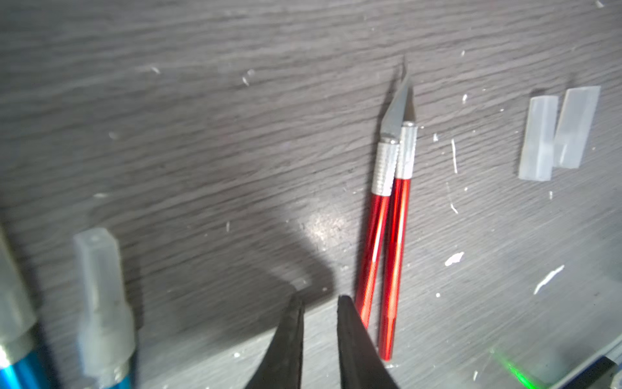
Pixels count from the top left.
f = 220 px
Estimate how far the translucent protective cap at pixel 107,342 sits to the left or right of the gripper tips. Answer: About 0.062 m to the left.
